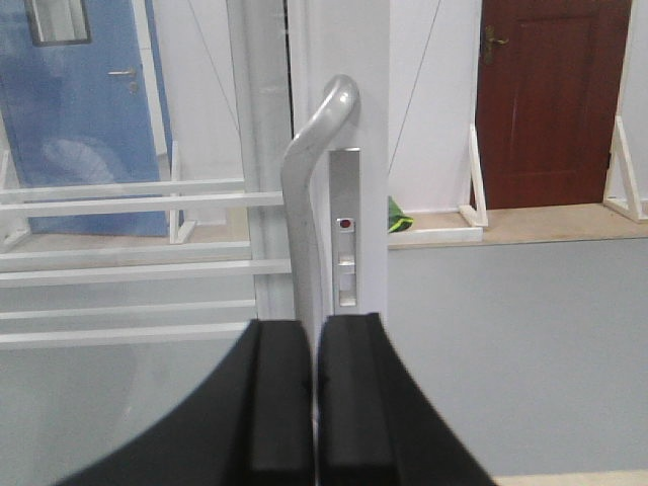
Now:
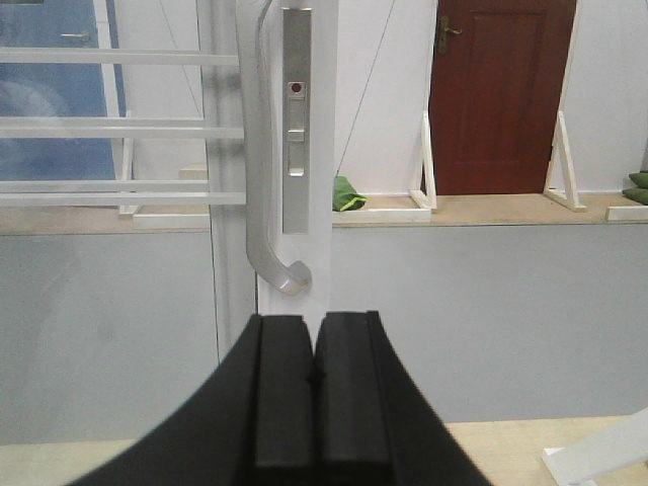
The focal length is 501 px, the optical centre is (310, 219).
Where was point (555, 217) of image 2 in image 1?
[617, 230]
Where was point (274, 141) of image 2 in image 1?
[324, 275]
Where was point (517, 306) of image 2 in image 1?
[581, 336]
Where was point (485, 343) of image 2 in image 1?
[547, 381]
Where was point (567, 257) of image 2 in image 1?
[632, 277]
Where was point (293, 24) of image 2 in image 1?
[340, 164]
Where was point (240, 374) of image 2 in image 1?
on the gripper
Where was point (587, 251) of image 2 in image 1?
out of view
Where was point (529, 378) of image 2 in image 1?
[596, 421]
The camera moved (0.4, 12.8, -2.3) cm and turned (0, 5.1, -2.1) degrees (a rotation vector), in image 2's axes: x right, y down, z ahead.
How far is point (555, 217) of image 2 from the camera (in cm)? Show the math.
Match in image 1: (617, 230)
Lens distortion: small
Corrected for the turn = (617, 230) rotated by (0, -5.1, 2.1) degrees = (558, 239)
Parallax in y = 239 - 217 = 22 px
Pixels from centre = 239 - 219 = 20 px
Depth = (focal length · move down - pixels from centre · move ahead) / parallax = (501 · 12.8 - 20 · (-2.3)) / 22 = (6412.8 - (-46)) / 22 = 6458.8 / 22 = 293.6 cm
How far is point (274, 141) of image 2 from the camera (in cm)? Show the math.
Match in image 1: (324, 275)
Lens distortion: small
Corrected for the turn = (324, 275) rotated by (0, -5.1, 2.1) degrees = (277, 275)
Parallax in y = 275 - 141 = 134 px
Pixels from centre = 275 - 219 = 56 px
Depth = (focal length · move down - pixels from centre · move ahead) / parallax = (501 · 12.8 - 56 · (-2.3)) / 134 = (6412.8 - (-128.8)) / 134 = 6541.6 / 134 = 48.8 cm
